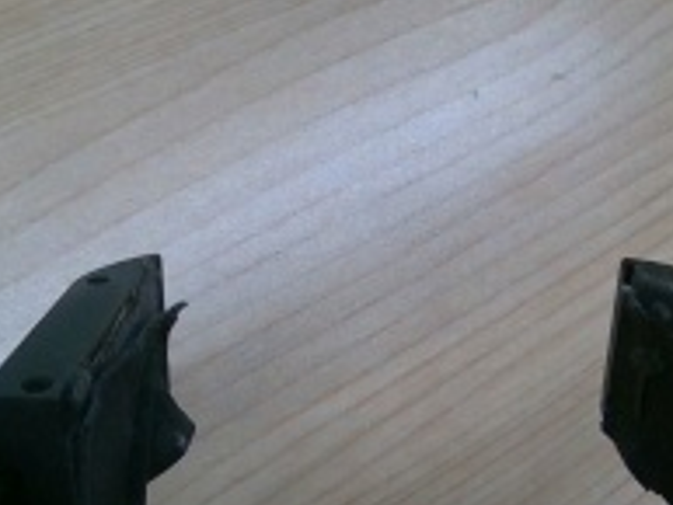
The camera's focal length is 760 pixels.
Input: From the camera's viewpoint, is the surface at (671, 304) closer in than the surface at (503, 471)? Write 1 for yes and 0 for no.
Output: 1
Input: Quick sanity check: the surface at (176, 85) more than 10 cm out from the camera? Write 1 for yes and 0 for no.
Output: 1
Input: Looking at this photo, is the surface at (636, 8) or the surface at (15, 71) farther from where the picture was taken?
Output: The surface at (636, 8)
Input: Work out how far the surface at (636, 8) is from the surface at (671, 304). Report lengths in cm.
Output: 10.8 cm
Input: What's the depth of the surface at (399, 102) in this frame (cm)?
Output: 15.4 cm
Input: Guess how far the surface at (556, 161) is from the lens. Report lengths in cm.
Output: 15.7 cm
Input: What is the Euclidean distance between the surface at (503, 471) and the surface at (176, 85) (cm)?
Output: 9.5 cm
